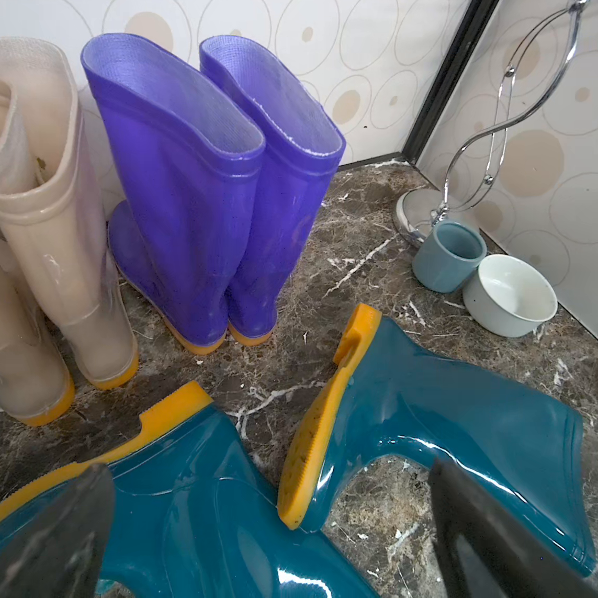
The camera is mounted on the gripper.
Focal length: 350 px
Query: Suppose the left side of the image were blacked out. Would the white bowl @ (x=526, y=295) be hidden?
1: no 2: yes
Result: 1
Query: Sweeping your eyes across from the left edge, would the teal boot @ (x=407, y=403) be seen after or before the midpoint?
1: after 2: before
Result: 1
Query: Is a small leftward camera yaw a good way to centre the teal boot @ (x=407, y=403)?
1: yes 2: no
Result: 2
